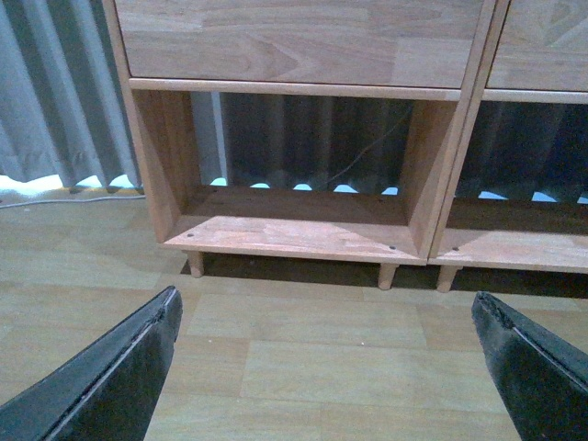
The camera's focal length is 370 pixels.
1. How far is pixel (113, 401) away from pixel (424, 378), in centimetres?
71.5
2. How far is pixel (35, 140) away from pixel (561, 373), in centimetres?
131.5
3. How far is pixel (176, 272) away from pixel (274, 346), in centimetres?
33.0
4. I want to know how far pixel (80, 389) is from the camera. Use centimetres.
6.4
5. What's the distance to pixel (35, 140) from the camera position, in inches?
42.0
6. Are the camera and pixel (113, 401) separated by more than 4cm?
yes
